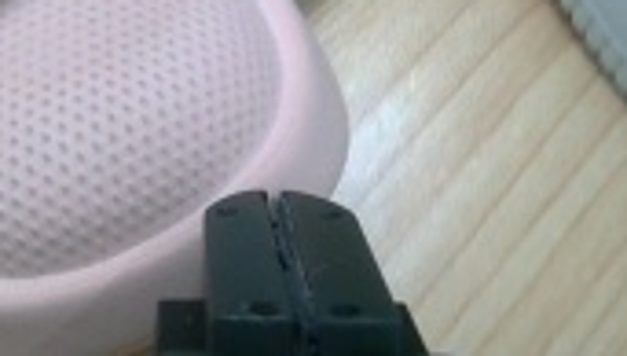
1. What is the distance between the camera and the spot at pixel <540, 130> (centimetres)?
16.8 centimetres or so.
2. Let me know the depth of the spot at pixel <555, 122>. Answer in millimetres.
Depth: 169 millimetres.
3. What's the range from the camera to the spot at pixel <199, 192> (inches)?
Roughly 4.0 inches.
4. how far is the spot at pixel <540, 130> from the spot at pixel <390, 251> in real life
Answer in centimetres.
~4.2 centimetres
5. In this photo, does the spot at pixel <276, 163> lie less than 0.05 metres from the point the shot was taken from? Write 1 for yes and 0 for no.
0
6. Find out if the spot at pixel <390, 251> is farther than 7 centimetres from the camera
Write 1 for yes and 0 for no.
1
